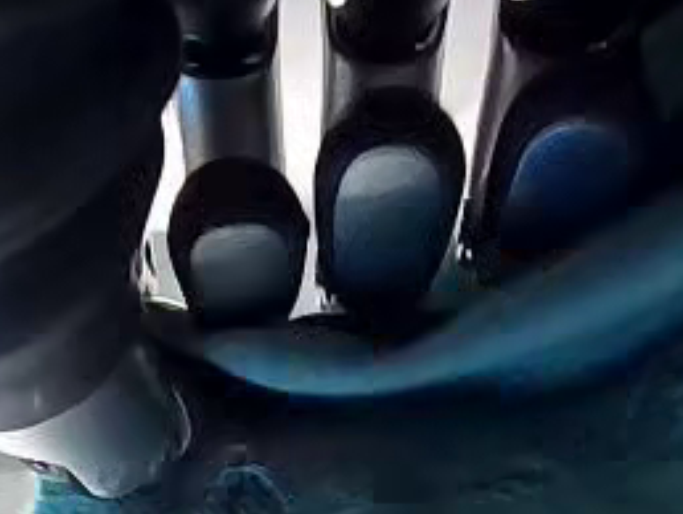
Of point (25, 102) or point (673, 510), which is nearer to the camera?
point (25, 102)

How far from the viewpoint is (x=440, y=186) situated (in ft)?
0.320

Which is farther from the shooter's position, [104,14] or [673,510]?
[673,510]

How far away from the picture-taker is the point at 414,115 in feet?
0.318

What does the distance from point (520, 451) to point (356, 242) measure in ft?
0.111

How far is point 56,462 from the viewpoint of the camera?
9.1 centimetres

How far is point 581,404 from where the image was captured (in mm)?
103

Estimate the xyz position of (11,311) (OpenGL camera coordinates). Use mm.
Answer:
(-26, -4, -63)

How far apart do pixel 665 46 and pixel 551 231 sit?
0.073 ft

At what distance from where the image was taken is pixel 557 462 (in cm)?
9.9

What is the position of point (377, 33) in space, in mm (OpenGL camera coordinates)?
(4, 25, -98)

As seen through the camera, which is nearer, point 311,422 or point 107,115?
point 107,115

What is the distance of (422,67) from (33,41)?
0.059 metres

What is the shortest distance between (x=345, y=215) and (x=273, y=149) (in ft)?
0.060

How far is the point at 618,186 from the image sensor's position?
97 mm

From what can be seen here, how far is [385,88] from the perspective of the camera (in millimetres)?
100

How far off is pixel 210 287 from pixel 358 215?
0.020 m

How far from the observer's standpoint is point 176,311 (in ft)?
0.338

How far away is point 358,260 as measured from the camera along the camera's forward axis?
0.102 m

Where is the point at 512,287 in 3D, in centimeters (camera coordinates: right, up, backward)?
(2.1, -0.4, -10.1)

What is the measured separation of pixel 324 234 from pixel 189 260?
0.055 feet
